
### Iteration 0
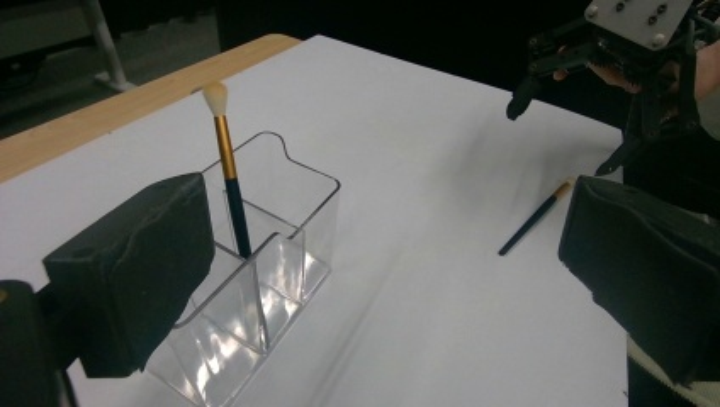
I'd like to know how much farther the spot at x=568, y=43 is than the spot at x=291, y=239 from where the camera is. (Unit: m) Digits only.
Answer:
0.120
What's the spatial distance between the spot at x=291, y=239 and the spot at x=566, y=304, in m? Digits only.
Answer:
0.223
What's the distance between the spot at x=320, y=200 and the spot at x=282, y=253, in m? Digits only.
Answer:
0.061

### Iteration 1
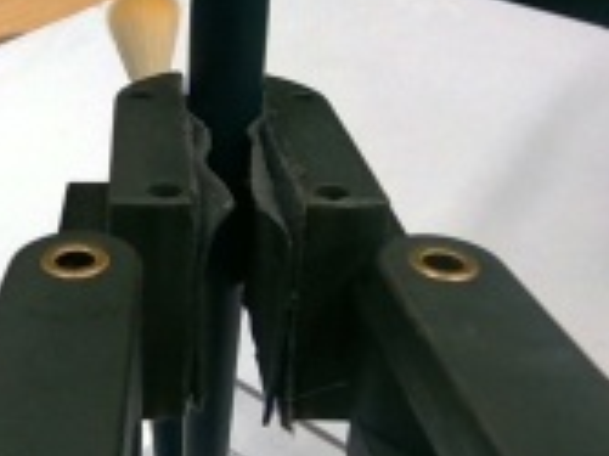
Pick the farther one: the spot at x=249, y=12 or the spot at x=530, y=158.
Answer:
spot at x=530, y=158
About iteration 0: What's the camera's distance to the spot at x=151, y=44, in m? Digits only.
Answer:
2.152

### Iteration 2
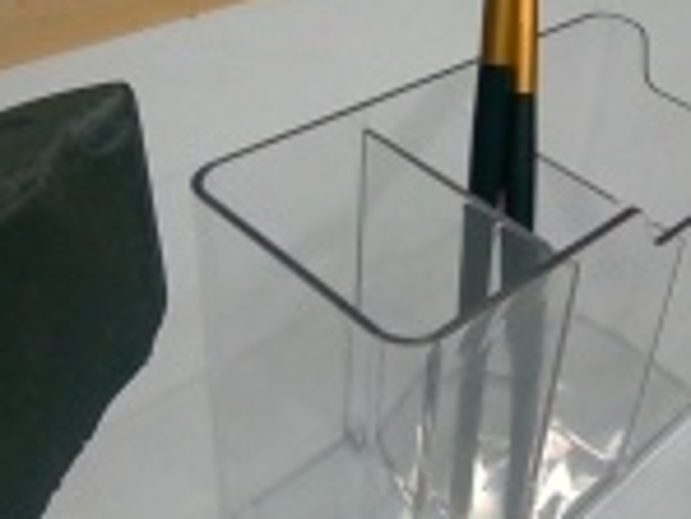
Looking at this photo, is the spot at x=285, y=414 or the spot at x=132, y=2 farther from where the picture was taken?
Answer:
spot at x=132, y=2
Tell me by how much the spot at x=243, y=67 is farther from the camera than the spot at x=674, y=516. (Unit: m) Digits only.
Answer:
0.177
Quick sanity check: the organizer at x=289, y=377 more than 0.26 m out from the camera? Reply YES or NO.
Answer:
NO.
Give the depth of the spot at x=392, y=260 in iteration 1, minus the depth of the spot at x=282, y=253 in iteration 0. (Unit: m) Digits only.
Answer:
-0.109
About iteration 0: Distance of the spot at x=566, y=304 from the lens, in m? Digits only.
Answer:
0.282
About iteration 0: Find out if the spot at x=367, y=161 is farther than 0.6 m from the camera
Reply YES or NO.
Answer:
NO.
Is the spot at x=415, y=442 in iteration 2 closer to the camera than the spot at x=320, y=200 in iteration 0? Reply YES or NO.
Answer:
YES.
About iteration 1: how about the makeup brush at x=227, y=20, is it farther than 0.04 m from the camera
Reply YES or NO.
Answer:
YES.
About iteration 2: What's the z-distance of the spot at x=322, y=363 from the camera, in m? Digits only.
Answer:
0.176
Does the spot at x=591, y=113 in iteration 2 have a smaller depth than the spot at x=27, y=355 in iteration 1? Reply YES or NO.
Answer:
NO.
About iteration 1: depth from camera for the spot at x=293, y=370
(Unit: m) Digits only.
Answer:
0.087
